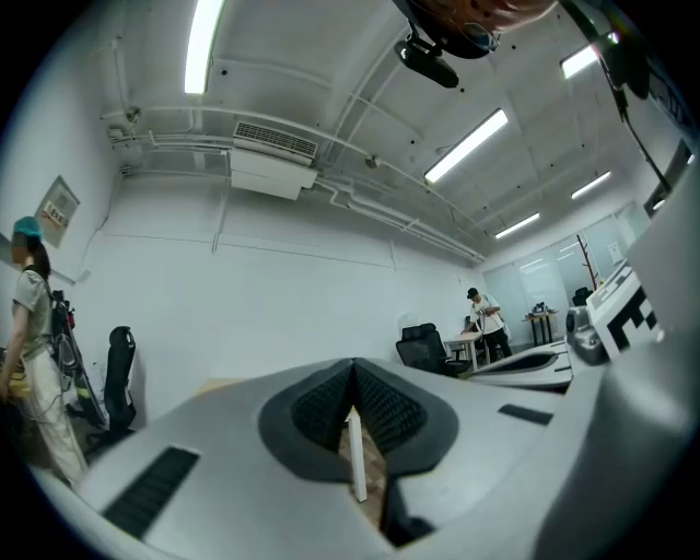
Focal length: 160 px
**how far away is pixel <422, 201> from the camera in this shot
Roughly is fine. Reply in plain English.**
Relative to the camera, pixel <422, 201> sits at a depth of 2.8 m.

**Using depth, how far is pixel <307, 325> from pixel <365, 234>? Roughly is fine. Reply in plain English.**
The segment joining pixel <307, 325> and pixel <365, 234> has a length of 1.6 m.

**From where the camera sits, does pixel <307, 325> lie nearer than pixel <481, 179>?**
yes

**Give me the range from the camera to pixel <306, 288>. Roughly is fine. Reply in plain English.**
The estimated depth of pixel <306, 288> from the camera is 1.7 m.

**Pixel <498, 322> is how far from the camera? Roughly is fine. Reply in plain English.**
From where the picture was taken, pixel <498, 322> is about 2.1 m away.

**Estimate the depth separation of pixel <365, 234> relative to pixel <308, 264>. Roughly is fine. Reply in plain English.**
The depth offset of pixel <365, 234> relative to pixel <308, 264> is 0.7 m.

